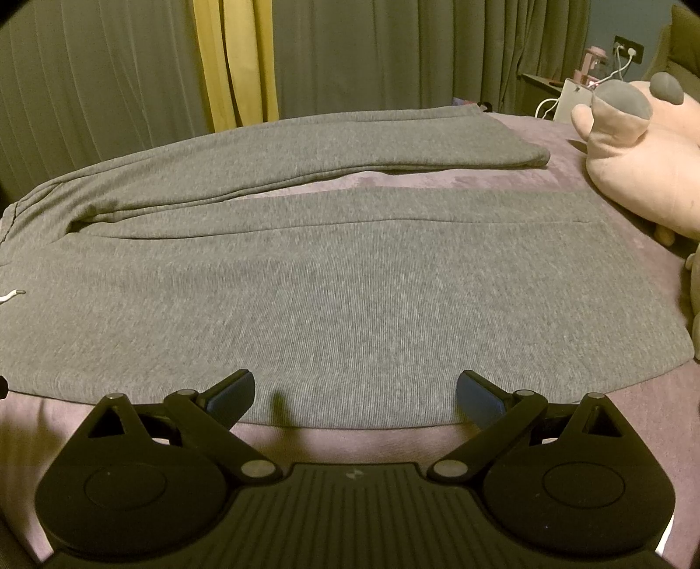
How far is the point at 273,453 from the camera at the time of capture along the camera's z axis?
6.68 inches

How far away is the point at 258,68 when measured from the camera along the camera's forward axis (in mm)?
958

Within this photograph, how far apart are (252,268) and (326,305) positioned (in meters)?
0.079

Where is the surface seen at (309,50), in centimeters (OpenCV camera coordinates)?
(-17.6, -93.3, 95.0)

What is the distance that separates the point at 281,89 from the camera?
3.438ft

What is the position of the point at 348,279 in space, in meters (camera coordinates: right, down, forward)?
(-0.006, -0.016, 0.258)

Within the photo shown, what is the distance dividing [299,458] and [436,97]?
4.583 ft

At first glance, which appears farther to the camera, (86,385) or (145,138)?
(145,138)

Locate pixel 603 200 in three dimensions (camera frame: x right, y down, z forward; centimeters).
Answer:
(35.2, -14.0, 34.8)

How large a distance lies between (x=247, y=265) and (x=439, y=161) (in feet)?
0.917

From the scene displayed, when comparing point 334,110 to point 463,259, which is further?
point 334,110

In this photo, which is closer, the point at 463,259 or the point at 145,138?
the point at 463,259

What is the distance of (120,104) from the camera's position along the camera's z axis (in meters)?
0.876

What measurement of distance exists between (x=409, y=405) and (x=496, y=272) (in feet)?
0.474

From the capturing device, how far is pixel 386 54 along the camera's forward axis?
0.997m

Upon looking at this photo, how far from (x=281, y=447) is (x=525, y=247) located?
0.890 ft

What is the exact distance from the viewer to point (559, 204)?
33.7 cm

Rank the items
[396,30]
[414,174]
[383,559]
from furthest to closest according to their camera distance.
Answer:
[396,30] > [414,174] > [383,559]

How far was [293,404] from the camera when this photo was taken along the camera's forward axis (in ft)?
0.621

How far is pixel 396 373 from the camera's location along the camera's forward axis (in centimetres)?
20.1

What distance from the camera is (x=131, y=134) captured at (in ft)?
3.223

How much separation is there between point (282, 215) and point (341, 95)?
106.8 centimetres

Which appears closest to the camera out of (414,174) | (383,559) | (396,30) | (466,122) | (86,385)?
(383,559)
